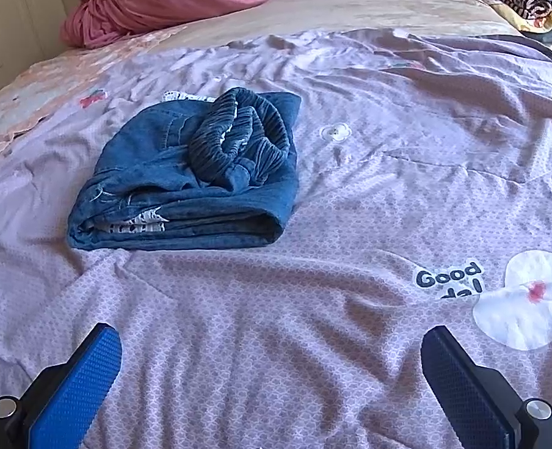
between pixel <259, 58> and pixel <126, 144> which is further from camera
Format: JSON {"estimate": "pixel <259, 58>"}
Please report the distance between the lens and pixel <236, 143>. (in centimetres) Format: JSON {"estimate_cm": 29.1}
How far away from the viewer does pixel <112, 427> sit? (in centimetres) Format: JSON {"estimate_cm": 18.8}
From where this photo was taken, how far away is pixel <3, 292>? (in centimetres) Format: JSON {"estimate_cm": 27.2}
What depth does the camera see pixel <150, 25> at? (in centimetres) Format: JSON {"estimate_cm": 129.9}
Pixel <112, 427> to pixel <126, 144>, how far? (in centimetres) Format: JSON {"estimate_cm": 24.8}
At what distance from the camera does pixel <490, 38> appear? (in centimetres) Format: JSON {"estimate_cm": 58.7}
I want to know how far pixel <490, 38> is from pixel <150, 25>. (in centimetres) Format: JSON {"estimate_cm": 124.7}
